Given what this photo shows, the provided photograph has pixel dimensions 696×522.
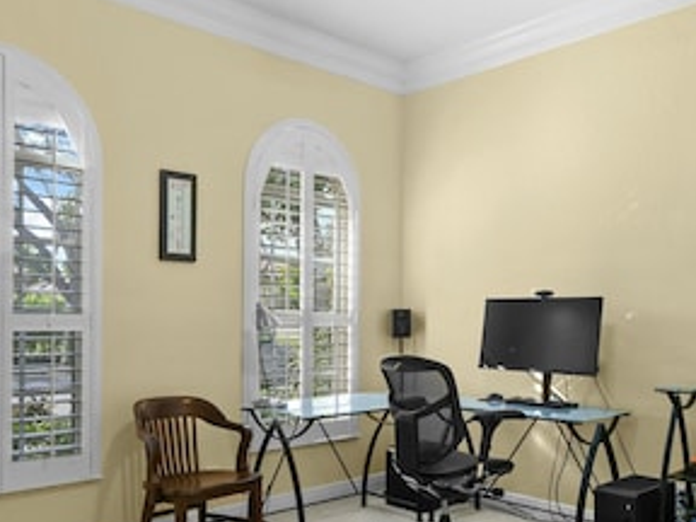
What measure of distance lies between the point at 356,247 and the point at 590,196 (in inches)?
61.5

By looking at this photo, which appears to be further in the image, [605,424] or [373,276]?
[373,276]

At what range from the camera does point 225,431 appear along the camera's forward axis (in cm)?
428

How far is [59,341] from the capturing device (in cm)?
358

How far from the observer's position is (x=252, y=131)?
4.58 metres

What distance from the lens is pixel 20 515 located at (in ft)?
11.1

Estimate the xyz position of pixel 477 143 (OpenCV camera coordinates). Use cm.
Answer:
(85, -78, 517)

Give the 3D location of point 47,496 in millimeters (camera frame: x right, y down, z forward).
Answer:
(-1491, 1166, 3480)

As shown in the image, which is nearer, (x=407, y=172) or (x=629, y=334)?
(x=629, y=334)

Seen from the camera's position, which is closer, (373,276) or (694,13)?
(694,13)

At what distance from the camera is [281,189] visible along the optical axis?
15.6ft

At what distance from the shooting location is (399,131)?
18.4ft

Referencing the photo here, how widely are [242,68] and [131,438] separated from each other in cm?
229

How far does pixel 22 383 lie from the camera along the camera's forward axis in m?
3.42

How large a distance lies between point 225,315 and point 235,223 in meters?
0.56

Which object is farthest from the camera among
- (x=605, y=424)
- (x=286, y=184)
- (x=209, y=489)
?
(x=286, y=184)

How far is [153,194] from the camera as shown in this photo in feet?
13.2

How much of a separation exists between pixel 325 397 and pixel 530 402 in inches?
50.4

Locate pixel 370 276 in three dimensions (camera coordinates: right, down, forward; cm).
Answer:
(15, 12, 535)

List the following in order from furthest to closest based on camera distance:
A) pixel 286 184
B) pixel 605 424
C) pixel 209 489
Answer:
pixel 286 184
pixel 605 424
pixel 209 489

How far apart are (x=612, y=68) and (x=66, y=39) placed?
9.98ft

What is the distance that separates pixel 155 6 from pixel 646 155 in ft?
9.32

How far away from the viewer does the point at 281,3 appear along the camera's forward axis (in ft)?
14.7
